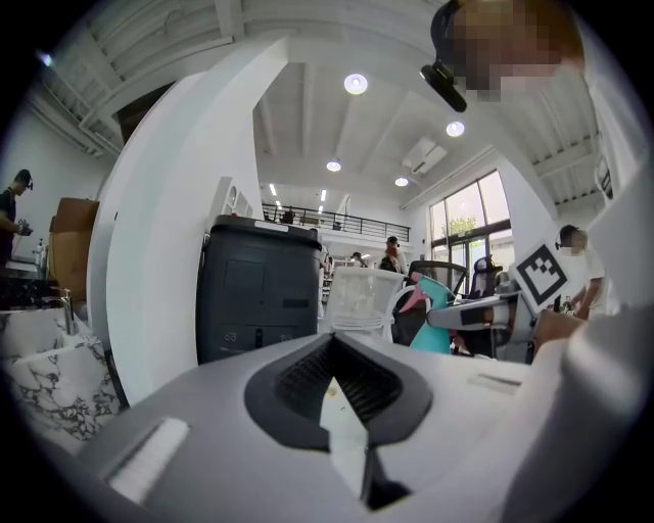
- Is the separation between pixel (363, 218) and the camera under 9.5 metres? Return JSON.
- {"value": true}
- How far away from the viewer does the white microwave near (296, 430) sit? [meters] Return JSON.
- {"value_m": null}
